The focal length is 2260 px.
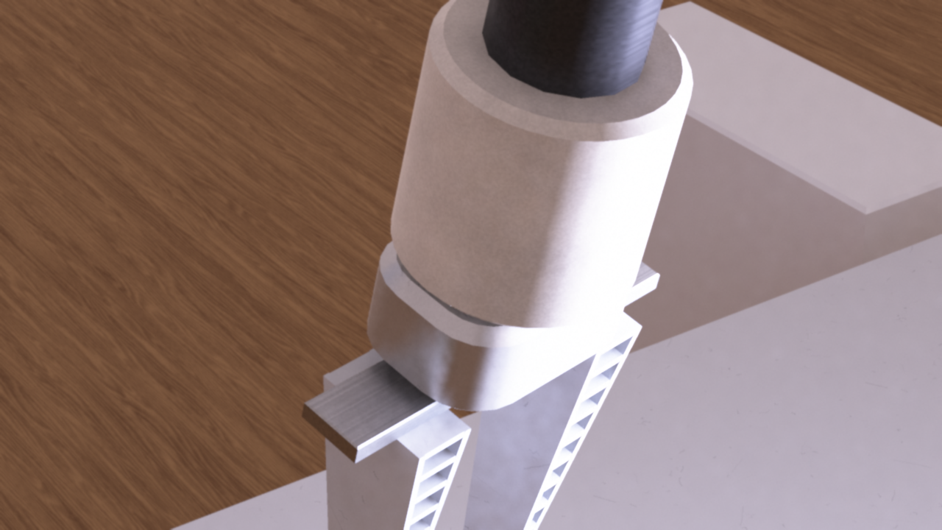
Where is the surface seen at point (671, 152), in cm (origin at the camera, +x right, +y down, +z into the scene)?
(4.9, -2.8, 55.3)

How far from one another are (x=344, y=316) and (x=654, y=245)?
2.533 ft

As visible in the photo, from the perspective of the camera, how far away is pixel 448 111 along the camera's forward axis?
1.763ft

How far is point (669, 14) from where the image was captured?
225.3 centimetres

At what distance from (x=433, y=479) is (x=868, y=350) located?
904 millimetres

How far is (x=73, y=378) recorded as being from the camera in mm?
2748

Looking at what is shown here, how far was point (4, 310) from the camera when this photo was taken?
114.06 inches

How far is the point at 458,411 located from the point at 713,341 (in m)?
1.201

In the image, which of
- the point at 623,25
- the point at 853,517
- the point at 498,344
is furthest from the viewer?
the point at 853,517

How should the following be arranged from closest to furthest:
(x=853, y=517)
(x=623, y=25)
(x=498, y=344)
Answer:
1. (x=623, y=25)
2. (x=498, y=344)
3. (x=853, y=517)

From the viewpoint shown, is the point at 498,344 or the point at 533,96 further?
the point at 498,344

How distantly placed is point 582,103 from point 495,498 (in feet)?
0.600

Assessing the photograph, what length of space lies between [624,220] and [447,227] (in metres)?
0.043

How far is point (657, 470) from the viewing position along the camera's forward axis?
4.440 feet

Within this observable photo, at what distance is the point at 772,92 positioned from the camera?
2.088m

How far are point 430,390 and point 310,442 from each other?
2.047 m

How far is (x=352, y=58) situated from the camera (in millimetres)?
3555

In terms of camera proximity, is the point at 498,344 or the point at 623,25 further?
the point at 498,344

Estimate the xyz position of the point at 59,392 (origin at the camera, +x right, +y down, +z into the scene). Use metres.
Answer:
(-0.495, 0.154, 2.722)

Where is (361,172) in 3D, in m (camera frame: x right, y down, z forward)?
(-0.155, -0.131, 3.210)

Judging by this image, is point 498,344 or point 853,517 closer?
point 498,344

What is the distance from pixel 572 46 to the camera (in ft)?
1.721

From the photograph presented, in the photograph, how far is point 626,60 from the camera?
53.2cm
